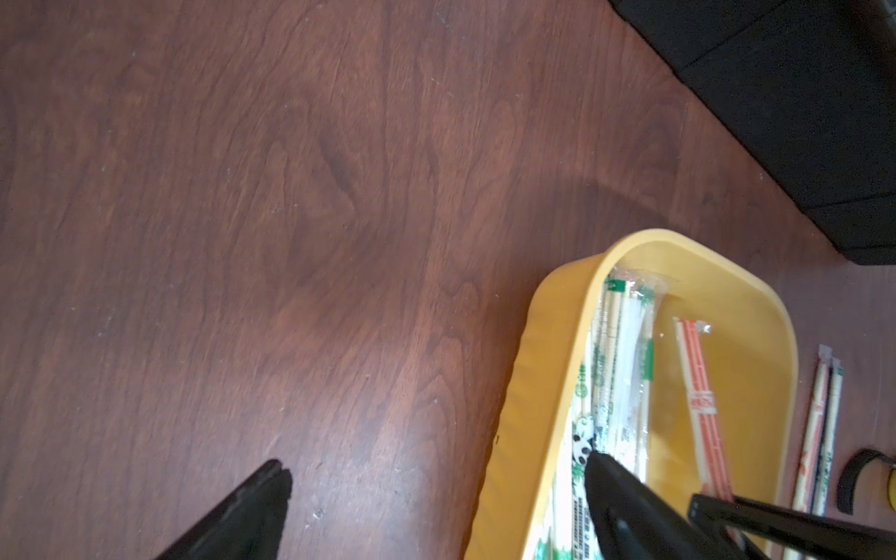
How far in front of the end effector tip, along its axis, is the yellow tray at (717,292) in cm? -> Approx. 10.6 centimeters
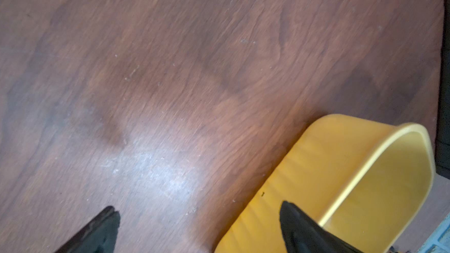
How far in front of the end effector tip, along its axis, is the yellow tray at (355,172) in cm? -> Approx. 3.7 centimeters
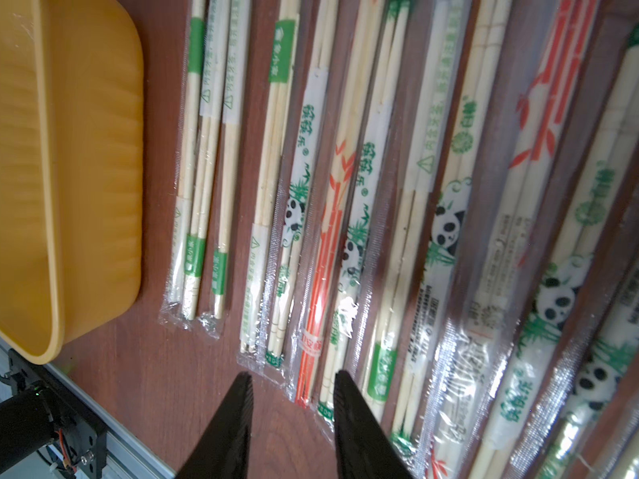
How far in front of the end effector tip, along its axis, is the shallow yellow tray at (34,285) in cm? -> Approx. 13.5 centimeters
